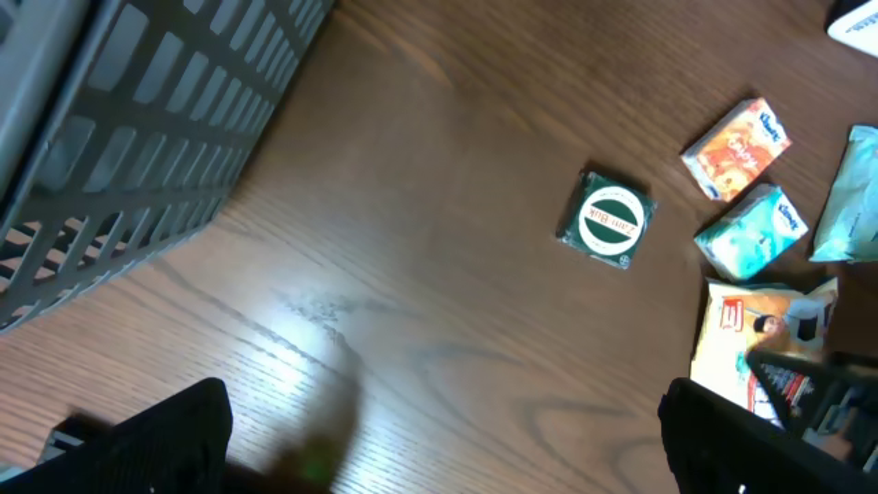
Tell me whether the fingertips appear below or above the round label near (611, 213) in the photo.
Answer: Below.
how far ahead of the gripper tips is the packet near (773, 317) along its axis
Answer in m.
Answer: 0.261 metres.
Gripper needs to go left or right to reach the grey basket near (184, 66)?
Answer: Left.
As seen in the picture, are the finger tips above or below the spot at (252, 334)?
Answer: Below.
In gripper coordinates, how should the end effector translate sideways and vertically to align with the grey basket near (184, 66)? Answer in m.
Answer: Left: 0.102 metres and up: 0.060 metres.
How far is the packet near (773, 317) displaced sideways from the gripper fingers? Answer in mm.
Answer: Right: 300 millimetres.
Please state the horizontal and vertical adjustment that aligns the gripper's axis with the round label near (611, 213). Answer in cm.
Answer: Right: 13.7 centimetres and down: 6.2 centimetres.
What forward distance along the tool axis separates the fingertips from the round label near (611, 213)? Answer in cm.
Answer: 26.8 centimetres.
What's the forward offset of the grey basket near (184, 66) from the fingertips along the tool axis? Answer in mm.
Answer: 118 millimetres.
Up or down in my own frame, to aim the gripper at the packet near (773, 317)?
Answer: Down.
